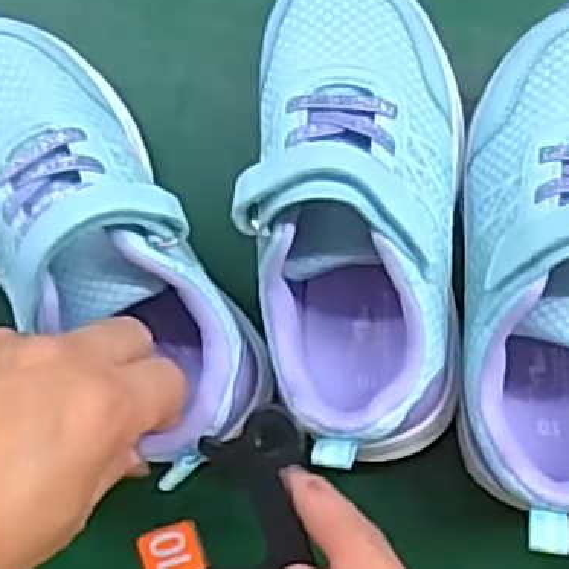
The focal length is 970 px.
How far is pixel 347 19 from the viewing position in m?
0.362

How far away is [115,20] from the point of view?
419 millimetres

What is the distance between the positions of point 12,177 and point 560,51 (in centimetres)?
20.4

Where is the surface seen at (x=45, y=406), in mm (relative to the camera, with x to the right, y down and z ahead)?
(-66, 34, 274)

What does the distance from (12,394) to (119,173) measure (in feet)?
0.360

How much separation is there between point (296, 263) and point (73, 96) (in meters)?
0.105

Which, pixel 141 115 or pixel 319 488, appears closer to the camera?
pixel 319 488

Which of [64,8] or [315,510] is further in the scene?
[64,8]

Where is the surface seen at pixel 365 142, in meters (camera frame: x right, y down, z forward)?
(0.029, -0.050, 0.343)

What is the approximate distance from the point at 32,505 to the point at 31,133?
15.3cm

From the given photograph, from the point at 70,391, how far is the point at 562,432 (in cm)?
18.5

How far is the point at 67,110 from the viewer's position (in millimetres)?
366

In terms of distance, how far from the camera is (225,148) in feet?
1.368

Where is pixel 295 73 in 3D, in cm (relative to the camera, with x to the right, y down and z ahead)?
(0.4, -7.7, 36.0)

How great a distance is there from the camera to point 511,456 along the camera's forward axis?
323 mm

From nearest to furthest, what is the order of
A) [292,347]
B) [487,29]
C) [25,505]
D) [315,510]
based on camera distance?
[25,505], [315,510], [292,347], [487,29]

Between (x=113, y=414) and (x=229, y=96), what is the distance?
0.180 metres

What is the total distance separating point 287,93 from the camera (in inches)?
14.08

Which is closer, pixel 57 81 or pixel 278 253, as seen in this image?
pixel 278 253

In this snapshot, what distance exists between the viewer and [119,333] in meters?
0.317

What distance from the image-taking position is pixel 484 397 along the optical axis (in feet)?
1.101

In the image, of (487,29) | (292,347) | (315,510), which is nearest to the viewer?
(315,510)

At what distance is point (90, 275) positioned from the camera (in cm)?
35.1
